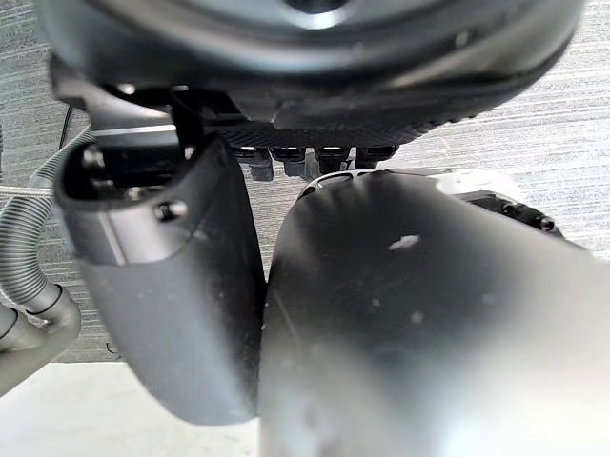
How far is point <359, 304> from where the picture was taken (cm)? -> 6.1 centimeters
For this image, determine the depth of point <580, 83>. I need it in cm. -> 59.5 centimeters
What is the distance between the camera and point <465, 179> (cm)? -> 16.7 centimeters
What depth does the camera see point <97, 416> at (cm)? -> 59.6 centimeters
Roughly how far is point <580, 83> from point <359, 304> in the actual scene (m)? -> 0.842 meters
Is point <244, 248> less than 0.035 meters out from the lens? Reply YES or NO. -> NO
